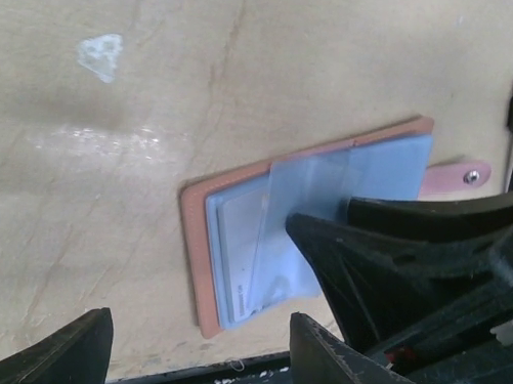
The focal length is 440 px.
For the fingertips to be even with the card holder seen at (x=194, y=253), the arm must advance 2.8 in.
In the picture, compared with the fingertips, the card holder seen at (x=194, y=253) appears higher.
